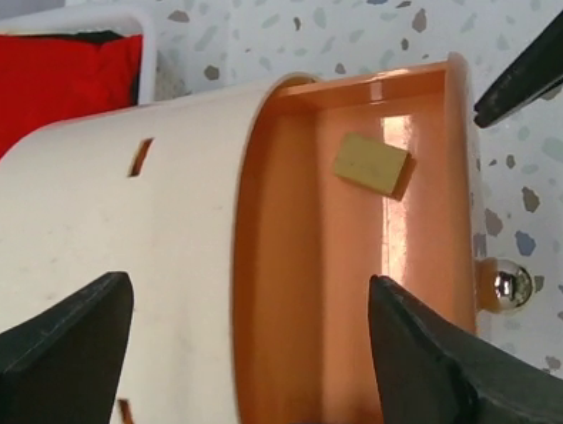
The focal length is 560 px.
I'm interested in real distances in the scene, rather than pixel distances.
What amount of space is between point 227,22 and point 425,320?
0.483 meters

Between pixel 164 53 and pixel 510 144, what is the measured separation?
0.347 metres

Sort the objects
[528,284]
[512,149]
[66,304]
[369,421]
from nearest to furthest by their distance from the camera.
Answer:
[66,304] → [528,284] → [369,421] → [512,149]

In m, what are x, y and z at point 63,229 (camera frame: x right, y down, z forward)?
(-0.101, 0.008, 0.256)

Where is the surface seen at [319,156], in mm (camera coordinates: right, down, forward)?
(19, -28, 282)

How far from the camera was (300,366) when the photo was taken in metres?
0.271

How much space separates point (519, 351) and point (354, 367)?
191 millimetres

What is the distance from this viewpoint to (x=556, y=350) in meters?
0.384

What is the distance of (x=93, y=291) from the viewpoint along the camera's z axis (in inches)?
4.93

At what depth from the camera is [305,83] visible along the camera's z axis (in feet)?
0.923

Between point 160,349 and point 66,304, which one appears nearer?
point 66,304

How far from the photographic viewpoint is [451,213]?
19.3 cm

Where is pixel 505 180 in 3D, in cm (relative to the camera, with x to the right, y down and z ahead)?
(16.6, -2.3, 41.2)

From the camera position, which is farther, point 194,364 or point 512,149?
point 512,149

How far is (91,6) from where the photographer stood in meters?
0.474

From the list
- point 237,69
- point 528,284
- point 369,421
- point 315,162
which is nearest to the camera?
point 528,284

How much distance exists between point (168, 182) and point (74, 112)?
26.1cm

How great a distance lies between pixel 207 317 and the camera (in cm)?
21.3

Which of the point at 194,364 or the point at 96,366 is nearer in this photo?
the point at 96,366

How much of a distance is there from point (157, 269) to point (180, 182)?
37 millimetres

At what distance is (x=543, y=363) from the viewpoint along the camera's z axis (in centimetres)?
38.6

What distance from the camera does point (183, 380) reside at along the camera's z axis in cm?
21.8

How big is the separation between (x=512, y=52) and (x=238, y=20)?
9.95 inches
